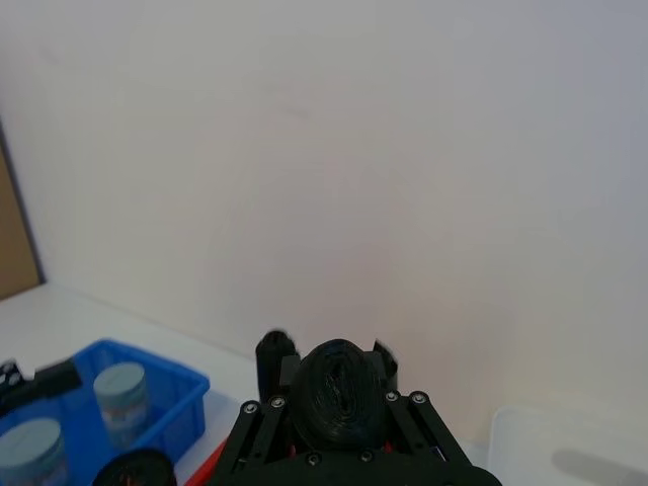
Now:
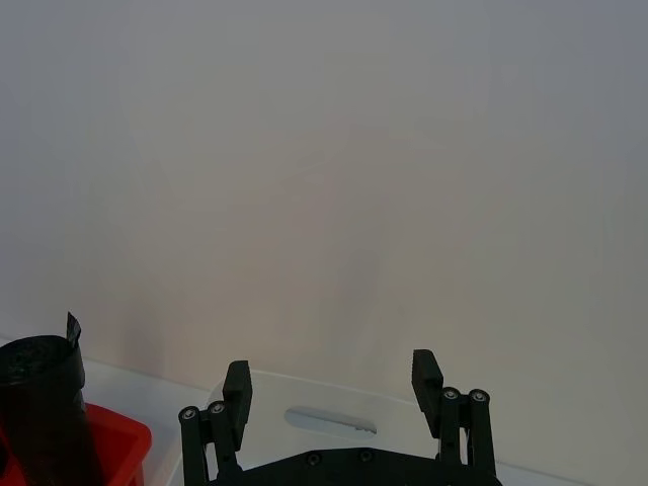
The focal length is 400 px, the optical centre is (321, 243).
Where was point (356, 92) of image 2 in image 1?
[638, 161]
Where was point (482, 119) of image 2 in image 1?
out of view
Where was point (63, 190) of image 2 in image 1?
[355, 249]
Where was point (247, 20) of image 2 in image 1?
[538, 116]
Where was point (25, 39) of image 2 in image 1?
[356, 145]
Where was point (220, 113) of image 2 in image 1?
[503, 185]
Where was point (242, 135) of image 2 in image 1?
[521, 201]
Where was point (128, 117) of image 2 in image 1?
[422, 193]
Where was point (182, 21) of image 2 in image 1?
[482, 121]
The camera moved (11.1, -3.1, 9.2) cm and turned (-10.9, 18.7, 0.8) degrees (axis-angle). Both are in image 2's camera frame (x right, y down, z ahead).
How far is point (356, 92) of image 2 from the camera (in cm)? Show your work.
In image 1: (638, 161)
Lens distortion: small
With the camera's turn undone = (638, 161) rotated by (10.9, -18.7, -0.8) degrees = (473, 96)
Parallax in x = 473 − 356 = 117 px
Pixels from centre = 473 − 321 = 152 px
Depth = (focal length × move right − pixels from centre × move ahead) ÷ parallax = (400 × 11.1 − 152 × 9.2) ÷ 117 = (4440 − 1398.4) ÷ 117 = 3041.6 ÷ 117 = 26.0 cm
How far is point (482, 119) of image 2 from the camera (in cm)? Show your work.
In image 1: out of view, so can't triangulate
Estimated depth ≈ 24.6 cm
